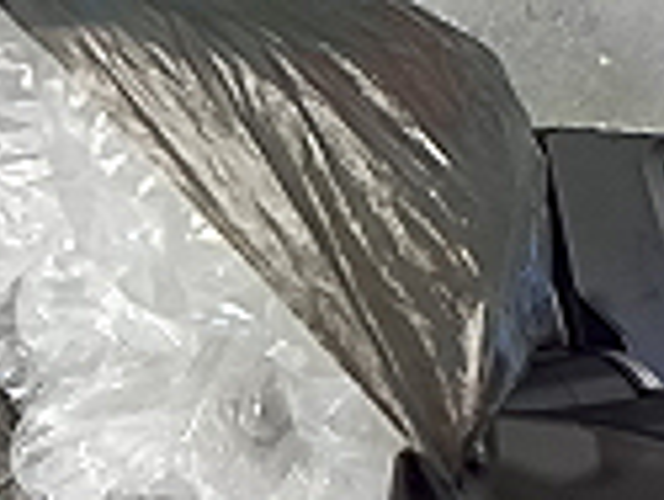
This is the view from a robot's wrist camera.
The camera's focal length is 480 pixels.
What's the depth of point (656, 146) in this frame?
0.52 meters
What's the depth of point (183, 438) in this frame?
0.15 meters
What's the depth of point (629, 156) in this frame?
0.52 meters
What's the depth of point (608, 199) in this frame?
0.50 meters
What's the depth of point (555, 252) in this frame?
0.49 meters
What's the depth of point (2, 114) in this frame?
0.15 meters
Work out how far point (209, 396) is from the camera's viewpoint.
0.15 meters
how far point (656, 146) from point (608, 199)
0.09 meters
